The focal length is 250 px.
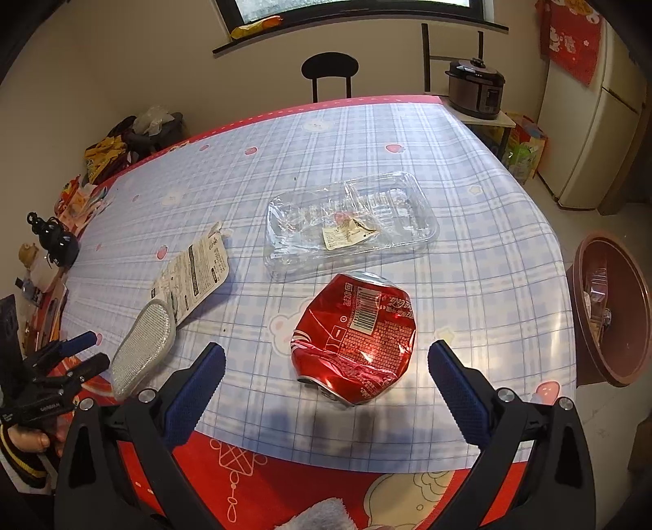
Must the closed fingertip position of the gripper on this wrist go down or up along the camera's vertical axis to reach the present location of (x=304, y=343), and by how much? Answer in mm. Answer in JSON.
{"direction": "down", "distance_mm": 23}

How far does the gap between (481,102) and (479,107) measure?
3.3cm

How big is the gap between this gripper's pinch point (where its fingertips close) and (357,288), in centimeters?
6.8

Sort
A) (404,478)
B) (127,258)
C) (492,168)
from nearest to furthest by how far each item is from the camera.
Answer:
(404,478) → (492,168) → (127,258)

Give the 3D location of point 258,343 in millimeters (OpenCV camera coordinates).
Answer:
(-66, 72, 237)

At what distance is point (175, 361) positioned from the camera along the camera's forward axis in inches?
9.66

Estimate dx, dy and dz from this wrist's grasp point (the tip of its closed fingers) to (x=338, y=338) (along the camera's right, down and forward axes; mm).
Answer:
(9, 17, 63)

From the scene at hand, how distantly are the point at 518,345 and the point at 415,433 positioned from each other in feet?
0.387

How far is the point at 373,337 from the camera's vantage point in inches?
7.32

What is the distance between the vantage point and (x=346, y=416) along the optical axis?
0.614 ft

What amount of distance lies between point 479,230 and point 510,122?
3.731 ft

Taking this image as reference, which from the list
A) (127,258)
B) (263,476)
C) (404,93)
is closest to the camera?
(263,476)

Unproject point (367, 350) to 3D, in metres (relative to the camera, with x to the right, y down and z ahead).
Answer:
(0.032, 0.060, 0.182)

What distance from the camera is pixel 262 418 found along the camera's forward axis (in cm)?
19.9

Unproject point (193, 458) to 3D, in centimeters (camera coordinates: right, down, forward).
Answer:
(-14.0, 19.9, 18.4)

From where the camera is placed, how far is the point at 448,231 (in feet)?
0.822

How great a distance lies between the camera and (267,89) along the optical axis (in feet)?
3.363

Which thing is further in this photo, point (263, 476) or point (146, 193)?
point (146, 193)

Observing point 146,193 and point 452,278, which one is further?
point 146,193

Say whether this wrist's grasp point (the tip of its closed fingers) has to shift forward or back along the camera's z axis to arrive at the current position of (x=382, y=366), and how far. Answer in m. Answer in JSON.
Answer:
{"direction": "forward", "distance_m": 0.042}

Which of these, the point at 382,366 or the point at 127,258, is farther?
the point at 127,258

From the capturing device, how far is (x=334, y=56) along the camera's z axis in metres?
0.681

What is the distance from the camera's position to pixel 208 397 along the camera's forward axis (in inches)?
3.48

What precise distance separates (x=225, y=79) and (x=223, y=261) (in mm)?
1265

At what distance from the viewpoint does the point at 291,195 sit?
32.4cm

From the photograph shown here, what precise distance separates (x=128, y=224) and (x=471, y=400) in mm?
624

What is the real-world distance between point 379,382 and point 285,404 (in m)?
0.096
